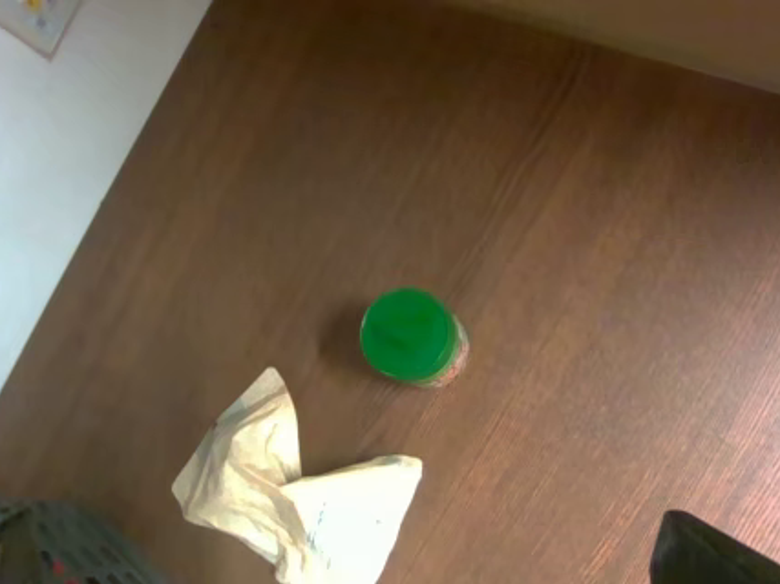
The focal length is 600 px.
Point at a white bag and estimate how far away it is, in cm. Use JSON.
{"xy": [316, 522], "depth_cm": 45.4}
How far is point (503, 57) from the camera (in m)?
0.53
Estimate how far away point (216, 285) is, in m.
0.59
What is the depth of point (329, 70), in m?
0.59
